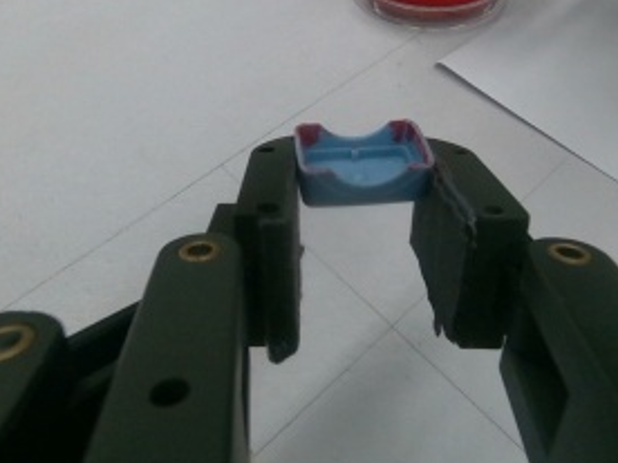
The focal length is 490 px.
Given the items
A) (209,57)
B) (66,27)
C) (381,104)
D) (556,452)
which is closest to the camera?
(556,452)

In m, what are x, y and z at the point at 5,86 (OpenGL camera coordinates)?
(-0.141, 0.068, -0.228)

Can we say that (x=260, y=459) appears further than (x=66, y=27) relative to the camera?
No

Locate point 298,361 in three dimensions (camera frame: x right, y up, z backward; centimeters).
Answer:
(-0.3, -3.9, -14.8)

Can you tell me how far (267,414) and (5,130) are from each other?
0.168 metres

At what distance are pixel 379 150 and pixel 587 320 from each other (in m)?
0.045

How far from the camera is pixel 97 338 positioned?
0.072 m

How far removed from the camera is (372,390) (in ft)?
0.464

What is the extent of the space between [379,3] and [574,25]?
3.65 inches

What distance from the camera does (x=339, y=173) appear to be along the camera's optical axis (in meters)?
0.088

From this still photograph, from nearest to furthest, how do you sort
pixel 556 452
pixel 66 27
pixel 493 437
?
1. pixel 556 452
2. pixel 493 437
3. pixel 66 27

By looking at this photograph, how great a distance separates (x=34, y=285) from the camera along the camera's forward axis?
169 mm

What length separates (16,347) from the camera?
2.31 inches

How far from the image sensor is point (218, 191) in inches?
7.30

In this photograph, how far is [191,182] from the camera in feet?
0.620

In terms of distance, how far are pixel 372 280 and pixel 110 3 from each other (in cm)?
21.3

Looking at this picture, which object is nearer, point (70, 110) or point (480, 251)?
point (480, 251)

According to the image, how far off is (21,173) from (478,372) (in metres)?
0.186

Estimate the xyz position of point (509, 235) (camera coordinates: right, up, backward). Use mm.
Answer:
(32, -1, -77)

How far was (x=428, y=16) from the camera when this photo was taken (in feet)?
0.740

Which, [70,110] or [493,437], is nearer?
[493,437]

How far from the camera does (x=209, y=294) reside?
68 mm

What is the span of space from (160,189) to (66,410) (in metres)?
0.135
